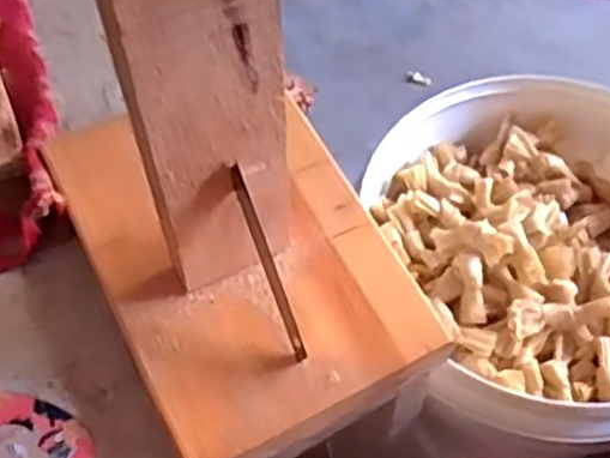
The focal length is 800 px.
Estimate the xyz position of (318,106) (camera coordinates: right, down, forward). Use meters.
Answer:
(0.019, -0.161, 1.070)

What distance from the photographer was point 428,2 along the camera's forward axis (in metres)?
1.177

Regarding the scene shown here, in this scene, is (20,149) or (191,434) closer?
(191,434)

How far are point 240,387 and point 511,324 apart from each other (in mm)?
244

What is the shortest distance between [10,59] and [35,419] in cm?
23.8

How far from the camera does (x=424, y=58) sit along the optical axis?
111.5cm

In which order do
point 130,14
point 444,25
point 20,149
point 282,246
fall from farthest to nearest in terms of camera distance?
point 444,25 → point 20,149 → point 282,246 → point 130,14

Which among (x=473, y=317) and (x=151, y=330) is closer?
(x=151, y=330)

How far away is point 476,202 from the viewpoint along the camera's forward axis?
60.9cm

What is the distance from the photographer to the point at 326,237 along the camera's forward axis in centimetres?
41.6

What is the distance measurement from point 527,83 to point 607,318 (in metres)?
0.206

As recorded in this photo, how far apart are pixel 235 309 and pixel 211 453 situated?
73 mm

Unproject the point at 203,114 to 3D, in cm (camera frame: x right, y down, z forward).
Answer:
(-3.7, -4.2, 30.7)

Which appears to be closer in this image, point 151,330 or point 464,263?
point 151,330

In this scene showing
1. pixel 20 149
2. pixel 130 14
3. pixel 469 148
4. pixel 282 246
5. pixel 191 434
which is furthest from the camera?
pixel 469 148

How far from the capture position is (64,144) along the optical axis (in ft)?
1.479

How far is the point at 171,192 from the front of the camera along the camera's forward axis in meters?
0.331

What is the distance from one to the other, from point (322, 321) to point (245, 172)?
88 mm

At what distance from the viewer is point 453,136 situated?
0.663 metres

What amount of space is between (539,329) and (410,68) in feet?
2.066

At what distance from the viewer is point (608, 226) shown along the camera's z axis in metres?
0.632

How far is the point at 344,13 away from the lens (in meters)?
1.185

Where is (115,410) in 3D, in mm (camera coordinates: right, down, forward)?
(-92, 89, 394)
